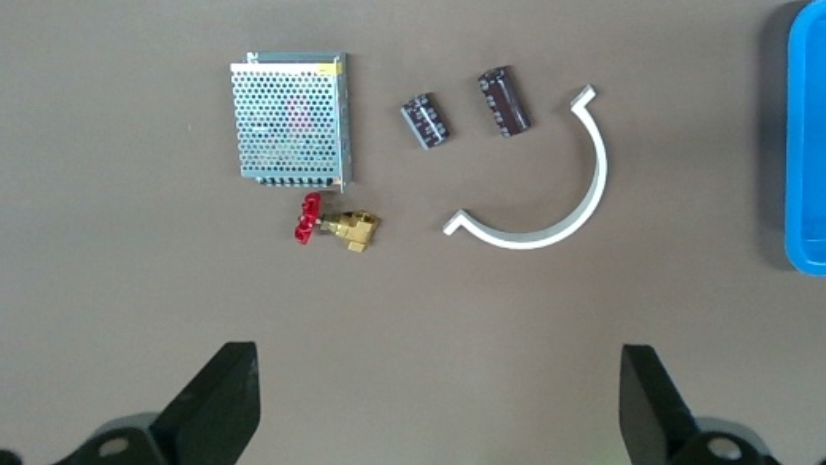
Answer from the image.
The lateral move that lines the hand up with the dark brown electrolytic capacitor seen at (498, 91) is 2.9 cm right.
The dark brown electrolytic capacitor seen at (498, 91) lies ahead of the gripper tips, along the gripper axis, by 41.7 cm.
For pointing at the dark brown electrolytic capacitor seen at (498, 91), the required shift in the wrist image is up.
